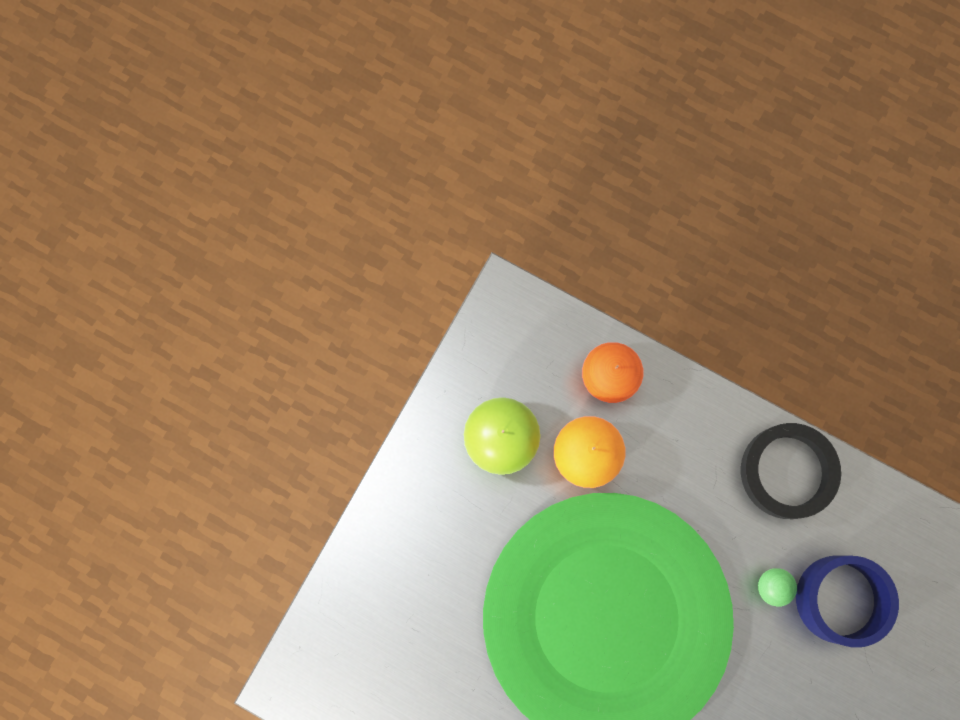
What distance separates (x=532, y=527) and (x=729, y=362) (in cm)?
91.1

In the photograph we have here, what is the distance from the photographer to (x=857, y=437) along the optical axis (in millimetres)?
1954

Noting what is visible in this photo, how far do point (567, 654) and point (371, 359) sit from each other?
36.10 inches

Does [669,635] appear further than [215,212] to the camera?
No

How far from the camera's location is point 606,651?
1163 millimetres

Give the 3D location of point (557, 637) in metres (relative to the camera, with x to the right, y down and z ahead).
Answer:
(0.083, 0.296, 1.165)

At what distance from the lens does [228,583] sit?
1.90 meters

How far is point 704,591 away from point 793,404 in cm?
87.6

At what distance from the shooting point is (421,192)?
79.88 inches

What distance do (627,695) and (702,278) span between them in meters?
1.02

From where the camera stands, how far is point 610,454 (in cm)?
113.7

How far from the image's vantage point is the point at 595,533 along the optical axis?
1181 millimetres

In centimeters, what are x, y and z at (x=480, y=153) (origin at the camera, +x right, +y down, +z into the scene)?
(0.1, -38.6, 204.3)

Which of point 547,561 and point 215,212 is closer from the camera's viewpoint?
point 547,561

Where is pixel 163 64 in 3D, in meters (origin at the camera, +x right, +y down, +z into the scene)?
(-0.599, -0.559, 2.070)

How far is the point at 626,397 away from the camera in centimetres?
117.5

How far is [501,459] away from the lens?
1.14m

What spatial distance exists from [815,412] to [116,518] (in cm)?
125.5

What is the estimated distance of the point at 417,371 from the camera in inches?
77.58

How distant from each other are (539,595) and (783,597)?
0.26m

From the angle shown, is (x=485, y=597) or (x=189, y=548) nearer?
(x=485, y=597)
